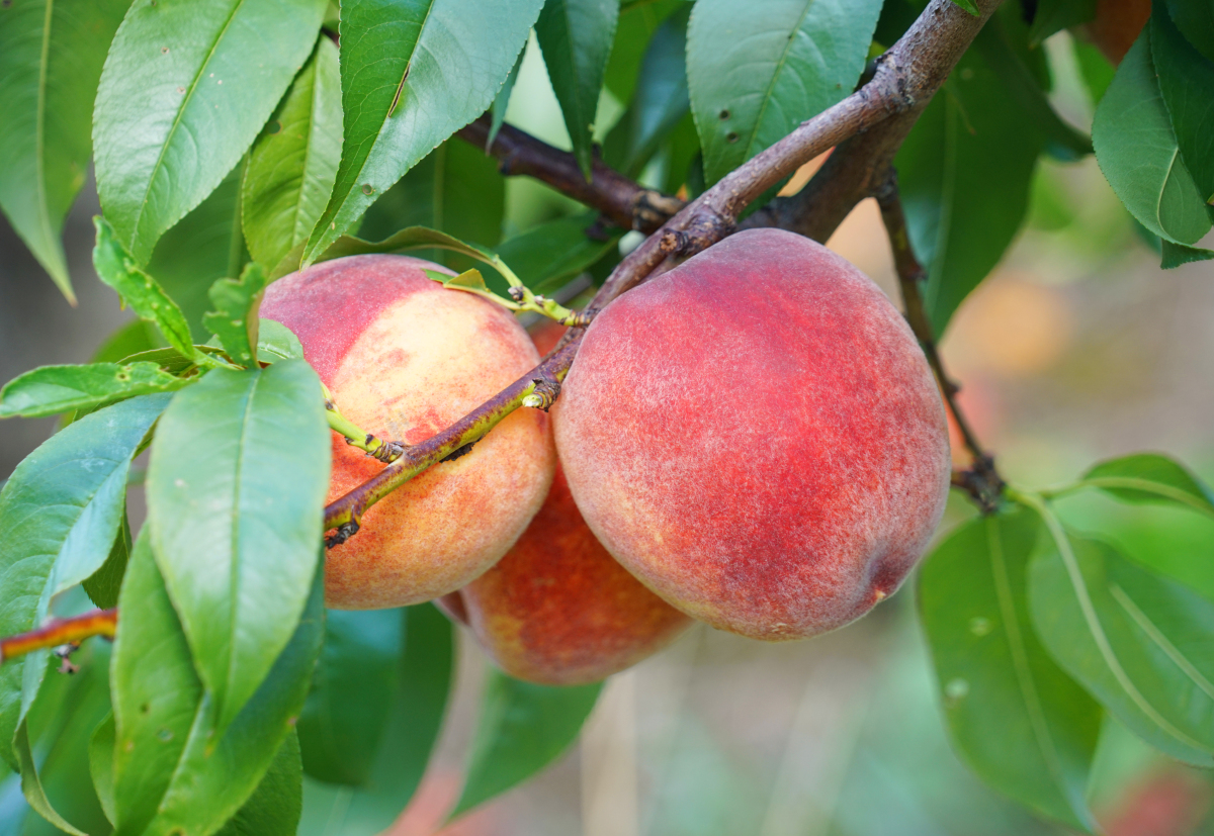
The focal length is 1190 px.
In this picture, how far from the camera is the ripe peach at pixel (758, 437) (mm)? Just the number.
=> 205
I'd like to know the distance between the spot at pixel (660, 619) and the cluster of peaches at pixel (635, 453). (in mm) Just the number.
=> 83
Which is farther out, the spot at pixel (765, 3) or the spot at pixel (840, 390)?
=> spot at pixel (765, 3)
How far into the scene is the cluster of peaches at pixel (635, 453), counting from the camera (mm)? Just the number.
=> 213
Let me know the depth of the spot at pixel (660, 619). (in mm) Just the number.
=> 284
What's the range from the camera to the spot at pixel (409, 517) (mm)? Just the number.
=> 216
